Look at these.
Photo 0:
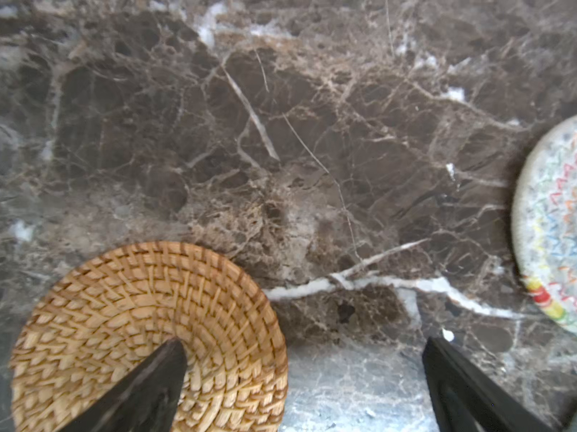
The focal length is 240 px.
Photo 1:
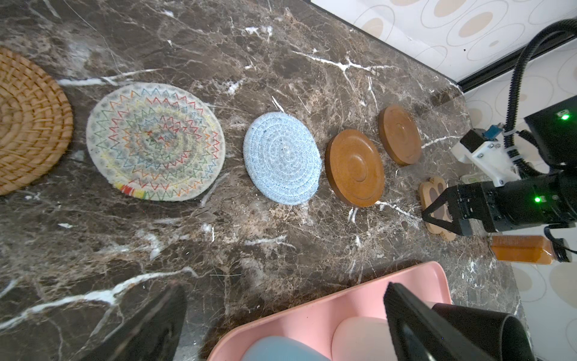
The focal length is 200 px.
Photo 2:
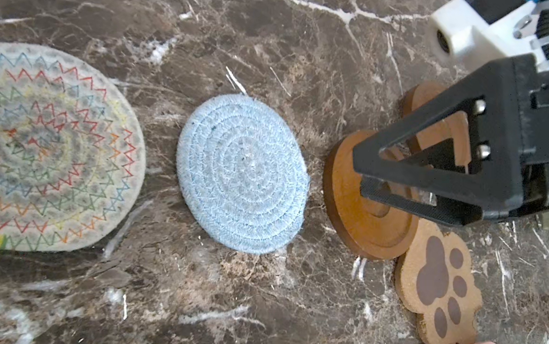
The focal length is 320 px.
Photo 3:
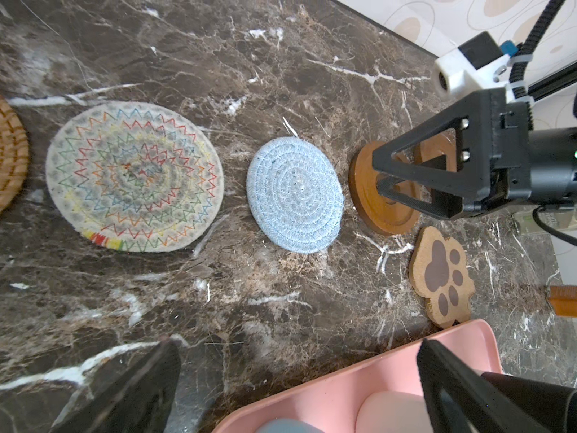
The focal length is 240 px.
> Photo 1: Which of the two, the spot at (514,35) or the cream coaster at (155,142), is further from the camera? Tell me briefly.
Probably the spot at (514,35).
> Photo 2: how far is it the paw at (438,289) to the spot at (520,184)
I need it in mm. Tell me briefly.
Roughly 194 mm in a straight line.
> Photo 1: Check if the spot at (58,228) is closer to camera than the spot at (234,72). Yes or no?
Yes.
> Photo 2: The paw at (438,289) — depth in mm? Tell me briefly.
The camera is 315 mm from the paw at (438,289).
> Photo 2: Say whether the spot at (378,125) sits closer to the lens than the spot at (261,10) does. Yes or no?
No.
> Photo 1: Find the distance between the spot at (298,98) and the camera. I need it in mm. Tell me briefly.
The camera is 280 mm from the spot at (298,98).
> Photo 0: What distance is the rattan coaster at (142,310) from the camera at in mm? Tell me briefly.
102 mm.
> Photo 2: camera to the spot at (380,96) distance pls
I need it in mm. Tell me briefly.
About 350 mm.
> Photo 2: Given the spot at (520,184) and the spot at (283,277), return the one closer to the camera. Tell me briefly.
The spot at (520,184) is in front.
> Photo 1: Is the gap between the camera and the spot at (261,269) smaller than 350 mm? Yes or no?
Yes.
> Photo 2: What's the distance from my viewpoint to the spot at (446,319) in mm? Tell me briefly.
Approximately 313 mm.
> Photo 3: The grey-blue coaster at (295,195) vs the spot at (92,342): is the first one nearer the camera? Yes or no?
No.
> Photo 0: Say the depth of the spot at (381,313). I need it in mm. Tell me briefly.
It's 106 mm away.
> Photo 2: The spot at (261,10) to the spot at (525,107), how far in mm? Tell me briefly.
approx 202 mm
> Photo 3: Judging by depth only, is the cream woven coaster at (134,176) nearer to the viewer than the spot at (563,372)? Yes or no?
Yes.
